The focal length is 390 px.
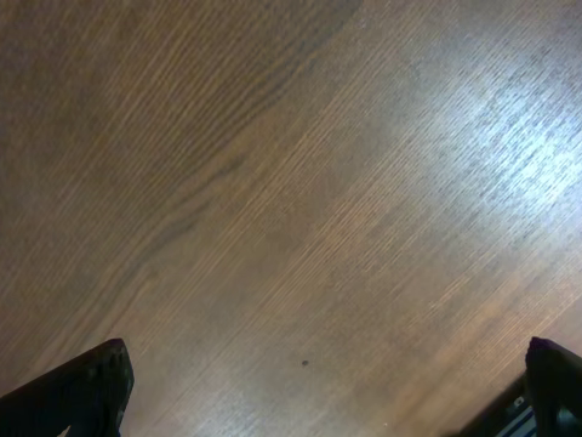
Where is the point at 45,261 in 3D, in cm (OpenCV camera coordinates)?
(-15.3, 2.7, 25.7)

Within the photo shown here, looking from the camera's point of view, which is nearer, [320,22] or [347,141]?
[320,22]

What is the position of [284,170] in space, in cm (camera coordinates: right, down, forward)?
(-0.4, -3.0, 24.8)

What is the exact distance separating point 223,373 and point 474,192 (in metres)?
0.229

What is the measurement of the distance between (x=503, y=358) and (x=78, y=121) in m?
0.366

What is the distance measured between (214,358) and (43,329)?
0.379 ft

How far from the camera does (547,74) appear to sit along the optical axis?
0.782ft

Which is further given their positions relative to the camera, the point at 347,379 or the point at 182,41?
the point at 347,379

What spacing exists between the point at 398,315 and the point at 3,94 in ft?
0.940

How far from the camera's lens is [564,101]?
246 mm

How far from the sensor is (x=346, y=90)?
0.233 m

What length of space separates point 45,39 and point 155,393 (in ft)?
0.807

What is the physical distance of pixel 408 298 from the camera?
11.60 inches

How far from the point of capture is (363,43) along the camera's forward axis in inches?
8.79

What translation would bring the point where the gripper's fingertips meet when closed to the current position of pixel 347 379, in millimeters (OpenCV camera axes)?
(40, 97, 225)

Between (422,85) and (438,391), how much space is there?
10.19 inches

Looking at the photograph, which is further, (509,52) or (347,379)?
(347,379)

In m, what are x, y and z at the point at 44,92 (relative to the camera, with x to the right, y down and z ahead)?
(-0.132, -0.068, 0.221)

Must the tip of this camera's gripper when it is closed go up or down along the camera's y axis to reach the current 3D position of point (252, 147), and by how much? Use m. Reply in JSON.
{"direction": "up", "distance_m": 0.077}

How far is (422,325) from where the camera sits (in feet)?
1.005

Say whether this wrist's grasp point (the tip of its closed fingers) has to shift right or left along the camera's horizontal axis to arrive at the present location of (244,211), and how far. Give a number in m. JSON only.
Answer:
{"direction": "left", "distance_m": 0.036}

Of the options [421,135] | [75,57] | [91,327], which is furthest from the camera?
[91,327]

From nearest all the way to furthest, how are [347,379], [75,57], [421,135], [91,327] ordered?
[75,57], [421,135], [91,327], [347,379]

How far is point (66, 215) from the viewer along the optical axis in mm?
247

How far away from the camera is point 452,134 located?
9.78 inches

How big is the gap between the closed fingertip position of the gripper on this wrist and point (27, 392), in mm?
58

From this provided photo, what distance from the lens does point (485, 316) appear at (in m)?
0.309
